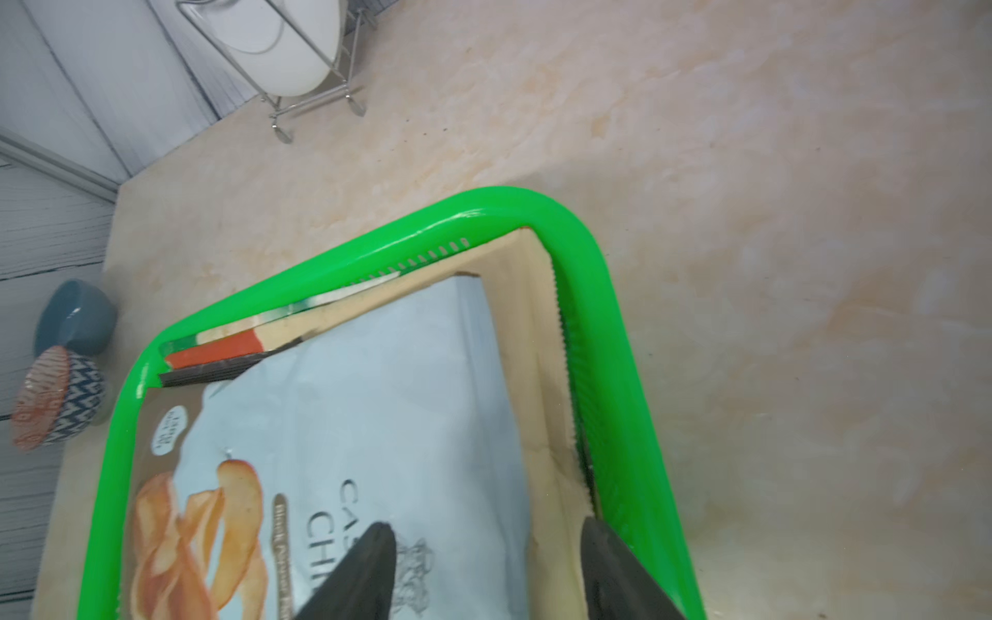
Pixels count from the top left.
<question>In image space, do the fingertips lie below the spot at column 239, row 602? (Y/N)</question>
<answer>N</answer>
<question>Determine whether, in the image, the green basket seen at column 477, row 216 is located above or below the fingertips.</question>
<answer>above</answer>
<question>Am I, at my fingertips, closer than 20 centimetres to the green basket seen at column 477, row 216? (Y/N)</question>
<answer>Y</answer>
